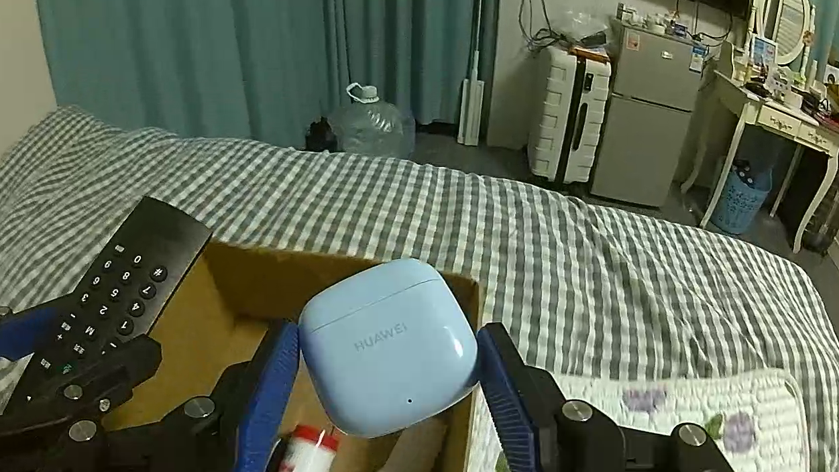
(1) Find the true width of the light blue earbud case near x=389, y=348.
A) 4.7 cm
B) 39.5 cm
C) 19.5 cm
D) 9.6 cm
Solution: A
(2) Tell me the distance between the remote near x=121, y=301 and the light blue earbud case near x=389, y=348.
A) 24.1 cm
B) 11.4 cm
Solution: B
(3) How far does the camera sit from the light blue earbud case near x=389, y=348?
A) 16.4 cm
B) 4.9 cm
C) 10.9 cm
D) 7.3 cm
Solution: C
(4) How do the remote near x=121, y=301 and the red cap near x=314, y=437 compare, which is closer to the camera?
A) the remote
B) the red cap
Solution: A
